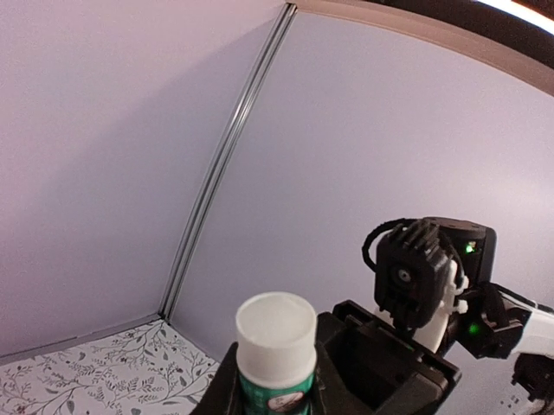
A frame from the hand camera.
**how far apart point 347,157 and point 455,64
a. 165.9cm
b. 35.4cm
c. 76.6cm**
b

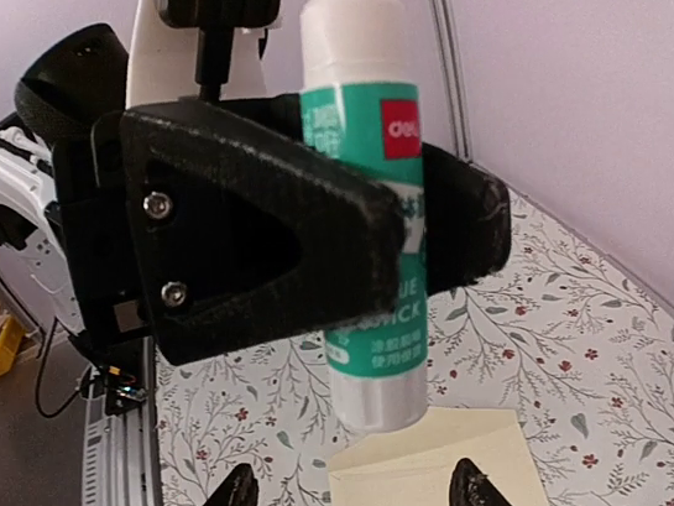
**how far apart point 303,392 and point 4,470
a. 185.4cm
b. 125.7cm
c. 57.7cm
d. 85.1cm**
c

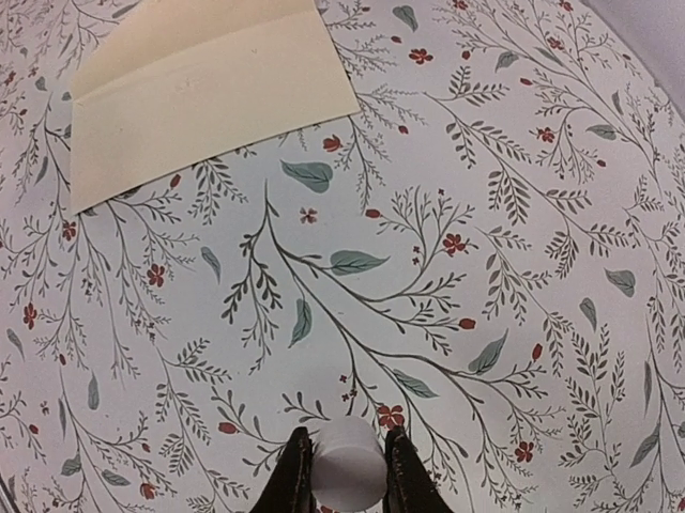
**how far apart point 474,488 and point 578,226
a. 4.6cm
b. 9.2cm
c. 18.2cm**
c

